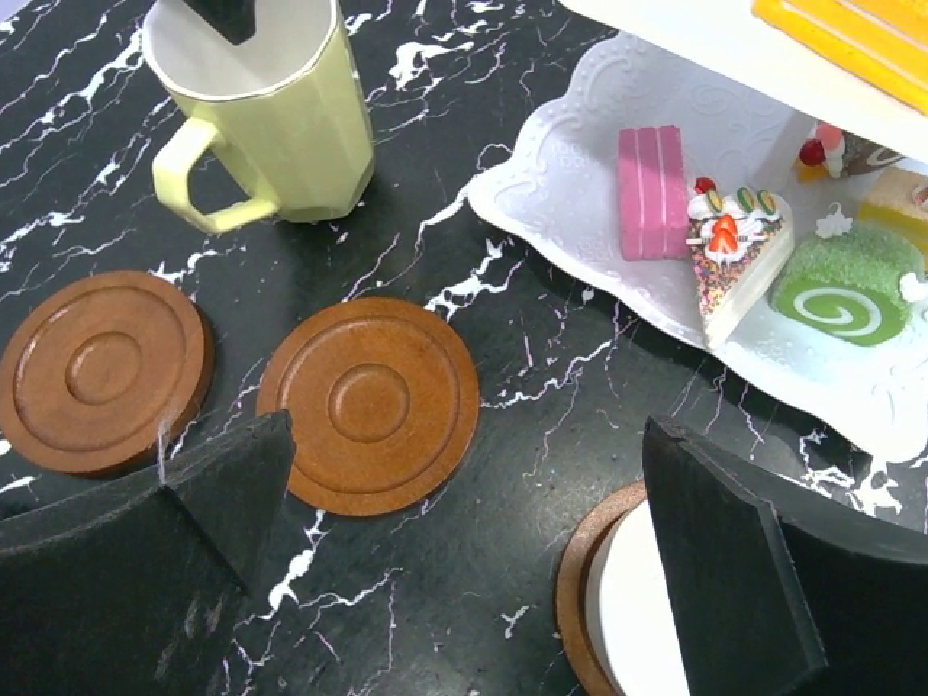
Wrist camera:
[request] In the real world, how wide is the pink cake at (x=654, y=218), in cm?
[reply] 3.3 cm.
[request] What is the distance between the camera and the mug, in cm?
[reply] 24.7 cm.
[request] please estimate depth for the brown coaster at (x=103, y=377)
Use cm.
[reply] 32.2 cm.
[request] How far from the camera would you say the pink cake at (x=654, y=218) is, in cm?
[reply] 30.8 cm.
